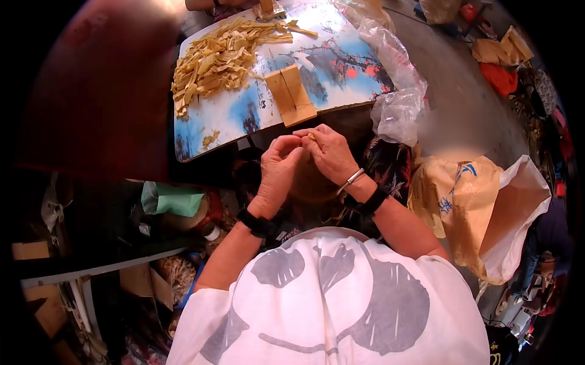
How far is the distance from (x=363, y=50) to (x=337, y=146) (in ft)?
1.109

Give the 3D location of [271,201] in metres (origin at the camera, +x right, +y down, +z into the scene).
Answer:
(-0.035, 0.004, 0.314)

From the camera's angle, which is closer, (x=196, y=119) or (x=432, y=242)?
(x=432, y=242)

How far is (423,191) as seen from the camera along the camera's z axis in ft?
1.863

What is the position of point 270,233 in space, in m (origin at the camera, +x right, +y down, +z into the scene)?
(-0.040, 0.064, 0.347)

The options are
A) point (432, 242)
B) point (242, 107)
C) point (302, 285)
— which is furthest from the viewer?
point (242, 107)

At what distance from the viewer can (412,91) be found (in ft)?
0.942

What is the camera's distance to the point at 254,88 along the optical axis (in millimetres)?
401

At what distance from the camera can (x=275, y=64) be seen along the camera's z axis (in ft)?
1.293

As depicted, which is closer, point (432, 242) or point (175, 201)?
point (432, 242)

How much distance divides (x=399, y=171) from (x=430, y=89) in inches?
32.80

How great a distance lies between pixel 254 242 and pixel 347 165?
20.9 centimetres

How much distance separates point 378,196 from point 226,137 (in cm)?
34.9

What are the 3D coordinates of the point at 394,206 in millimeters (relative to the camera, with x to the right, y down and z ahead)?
(172, 13, 282)

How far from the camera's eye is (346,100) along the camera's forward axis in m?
0.371

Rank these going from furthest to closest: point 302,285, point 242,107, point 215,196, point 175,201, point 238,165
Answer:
point 215,196 → point 175,201 → point 238,165 → point 242,107 → point 302,285

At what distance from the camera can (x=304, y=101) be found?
37.2 centimetres

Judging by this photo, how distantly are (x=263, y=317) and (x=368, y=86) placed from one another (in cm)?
48.6

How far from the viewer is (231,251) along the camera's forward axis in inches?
11.94

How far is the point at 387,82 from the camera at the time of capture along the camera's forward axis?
355 mm

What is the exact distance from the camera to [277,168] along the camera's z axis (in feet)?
1.033

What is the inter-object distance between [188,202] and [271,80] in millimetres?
591
